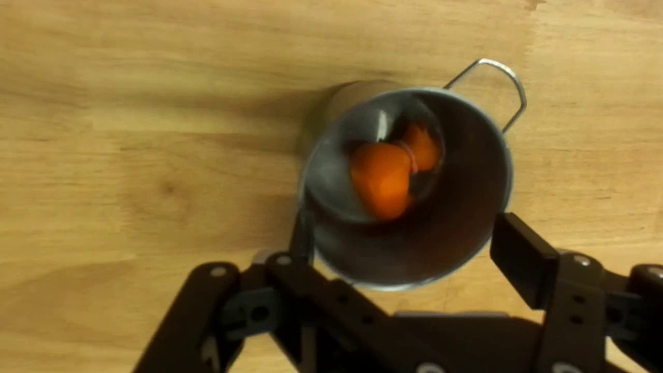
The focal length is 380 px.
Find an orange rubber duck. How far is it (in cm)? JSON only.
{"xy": [383, 161], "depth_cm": 19.6}
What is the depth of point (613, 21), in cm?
23.0
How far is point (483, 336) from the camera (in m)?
0.089
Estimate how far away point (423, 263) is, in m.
0.190
